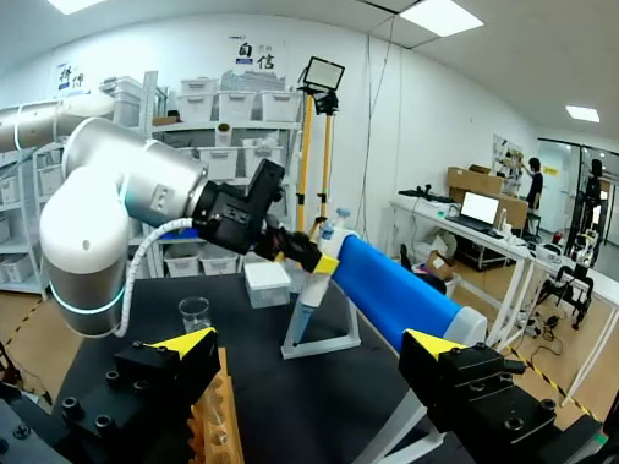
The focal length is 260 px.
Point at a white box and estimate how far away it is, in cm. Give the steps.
Pixel: (269, 280)
Endpoints: (246, 287), (291, 280)
Size in the image = √((291 − 246)² + (287 − 280)²) = 46 px
True size ≈ 11.3 cm
Distance from the camera = focal length × true size / size in the image = 260 × 11.3 / 46 = 63.9 cm
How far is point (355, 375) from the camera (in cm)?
42.9
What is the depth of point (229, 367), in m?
0.428
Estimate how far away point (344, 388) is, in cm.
39.7
